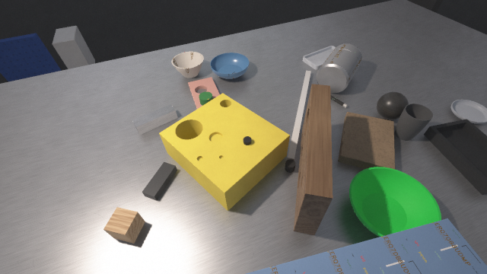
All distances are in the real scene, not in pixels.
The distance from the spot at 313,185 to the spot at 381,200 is 18 cm.
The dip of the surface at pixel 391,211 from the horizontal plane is 0°.
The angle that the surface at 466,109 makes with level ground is 1°.
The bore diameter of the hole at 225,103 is 2 cm.
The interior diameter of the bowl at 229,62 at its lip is 10 cm.
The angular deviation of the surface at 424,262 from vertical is 90°.
